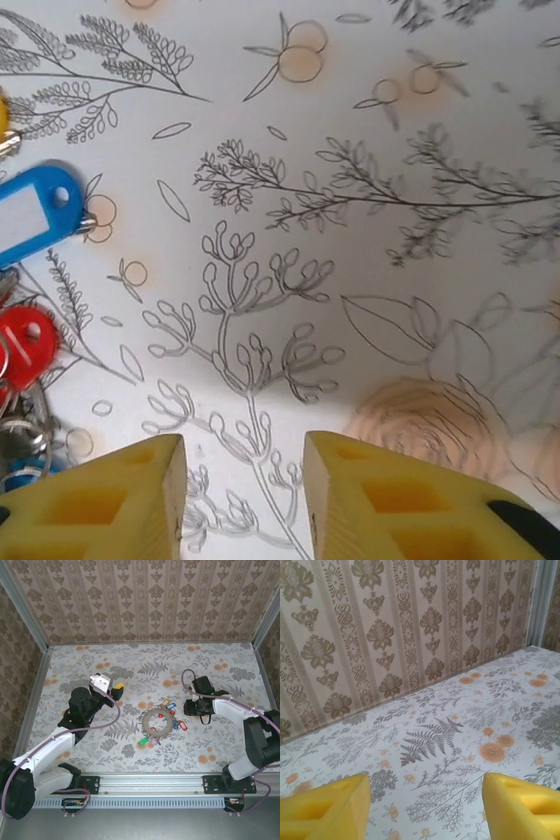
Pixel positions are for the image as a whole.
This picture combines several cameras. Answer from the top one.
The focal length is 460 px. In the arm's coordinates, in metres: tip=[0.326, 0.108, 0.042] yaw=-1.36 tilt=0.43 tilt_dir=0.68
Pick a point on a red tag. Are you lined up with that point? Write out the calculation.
Red tag: at (21, 345)
Spot straight below the gripper: (267, 403)
Error right in the picture ≈ -0.071 m
Error up in the picture ≈ 0.016 m
Picture right, in the arm's axes = (cos(yaw), sin(yaw)) = (cos(-1.36), sin(-1.36)) = (0.209, -0.978)
Picture up, in the arm's axes = (-sin(yaw), cos(yaw)) = (0.978, 0.209)
Move = error right * picture right + error up * picture up = -0.071 * (0.209, -0.978) + 0.016 * (0.978, 0.209) = (0.001, 0.073) m
New position = tip + move = (0.326, 0.108) + (0.001, 0.073) = (0.327, 0.181) m
Length of the move = sqrt(0.001^2 + 0.073^2) = 0.073 m
Lined up (within 0.02 m)? 0.073 >= 0.02, so no
